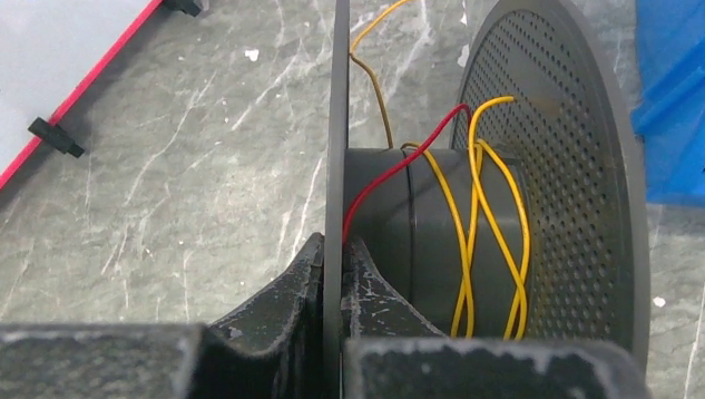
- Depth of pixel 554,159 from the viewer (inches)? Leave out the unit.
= 5.6
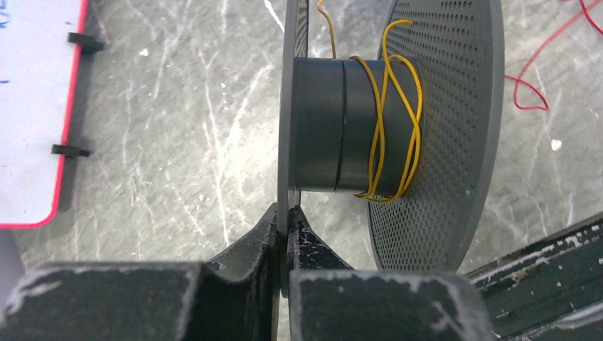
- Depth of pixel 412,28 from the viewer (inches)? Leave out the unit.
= 6.7
